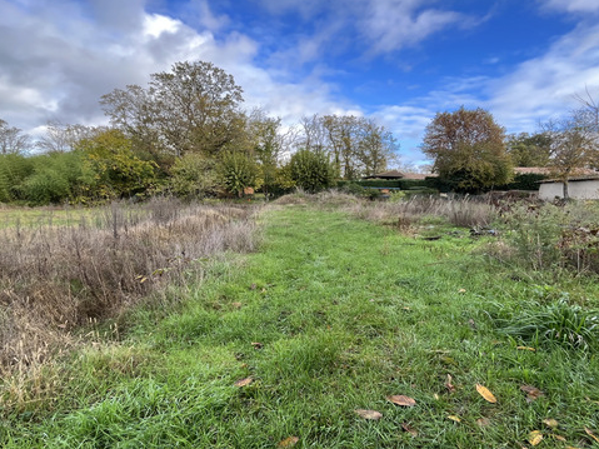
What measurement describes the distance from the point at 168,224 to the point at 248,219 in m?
2.78

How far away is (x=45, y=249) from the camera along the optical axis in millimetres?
4345

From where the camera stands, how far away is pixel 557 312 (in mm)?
2385

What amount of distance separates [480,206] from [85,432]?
10850mm

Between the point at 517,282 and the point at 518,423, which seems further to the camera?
the point at 517,282

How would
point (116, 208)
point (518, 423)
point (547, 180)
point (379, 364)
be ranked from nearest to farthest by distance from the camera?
point (518, 423)
point (379, 364)
point (116, 208)
point (547, 180)

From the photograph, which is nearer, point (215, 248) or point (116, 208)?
point (215, 248)

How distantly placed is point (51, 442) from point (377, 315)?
2.50m

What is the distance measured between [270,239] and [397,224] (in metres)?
3.88

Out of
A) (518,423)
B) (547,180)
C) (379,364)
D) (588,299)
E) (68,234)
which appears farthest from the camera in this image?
(547,180)

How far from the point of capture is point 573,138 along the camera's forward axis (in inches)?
668

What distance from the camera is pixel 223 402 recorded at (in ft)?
5.78

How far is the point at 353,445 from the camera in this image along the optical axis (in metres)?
1.43

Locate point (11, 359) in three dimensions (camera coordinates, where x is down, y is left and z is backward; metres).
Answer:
(0.90, 1.89, -1.98)

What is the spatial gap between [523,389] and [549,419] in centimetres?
26

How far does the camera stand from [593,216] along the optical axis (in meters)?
5.02

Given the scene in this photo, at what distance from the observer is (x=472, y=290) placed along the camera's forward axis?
11.6 ft

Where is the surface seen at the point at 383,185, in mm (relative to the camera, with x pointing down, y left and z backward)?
(-3537, -7878, -28313)

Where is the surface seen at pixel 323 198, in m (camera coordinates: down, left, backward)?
(-1.35, -1.29, -16.16)

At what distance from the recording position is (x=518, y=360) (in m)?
2.04

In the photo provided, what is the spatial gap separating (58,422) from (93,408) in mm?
160

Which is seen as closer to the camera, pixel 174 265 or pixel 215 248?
pixel 174 265

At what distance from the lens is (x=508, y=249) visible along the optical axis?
4648 millimetres
